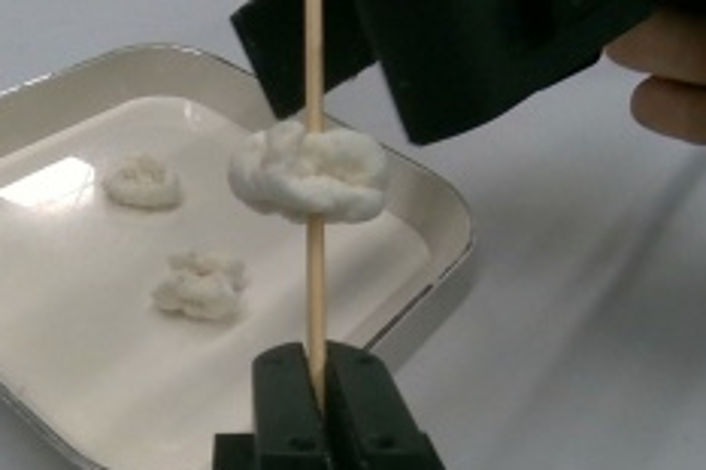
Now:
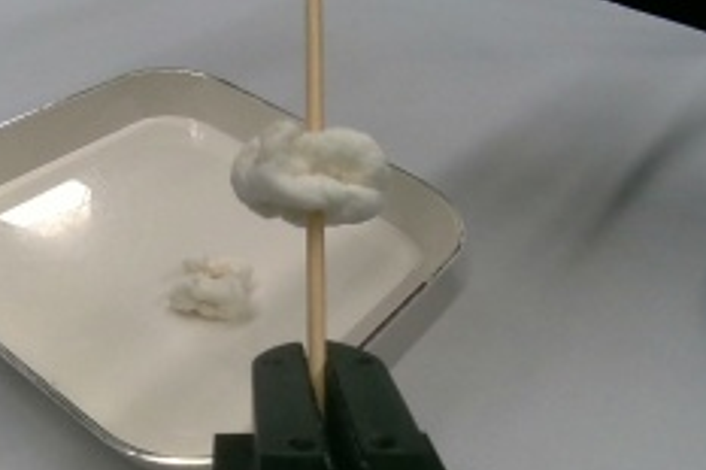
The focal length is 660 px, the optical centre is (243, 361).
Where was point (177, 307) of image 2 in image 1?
[160, 307]
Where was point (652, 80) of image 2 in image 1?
hidden
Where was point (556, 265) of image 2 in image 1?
[573, 265]
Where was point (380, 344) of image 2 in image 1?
[382, 348]
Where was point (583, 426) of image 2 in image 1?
[600, 446]
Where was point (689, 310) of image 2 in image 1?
out of view
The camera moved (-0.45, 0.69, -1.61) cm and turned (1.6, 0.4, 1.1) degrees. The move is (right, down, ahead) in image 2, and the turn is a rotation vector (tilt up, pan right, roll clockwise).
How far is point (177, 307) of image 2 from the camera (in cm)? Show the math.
Match in image 1: (160, 307)
Lens distortion: small
Corrected for the turn = (160, 307) rotated by (-1.6, -0.4, -1.1) degrees = (155, 327)
Disparity in x = 155 - 177 = -22 px
Pixels from centre = 155 - 243 = -88 px
Depth = (focal length * move right - pixels from centre * move ahead) / disparity = (660 * (-0.45) - (-88) * (-1.61)) / (-22) = (-297 - 141.68) / (-22) = -438.68 / (-22) = 19.9 cm
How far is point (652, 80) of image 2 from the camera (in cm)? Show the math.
Match in image 1: hidden, so can't triangulate
Estimated depth: about 35.7 cm
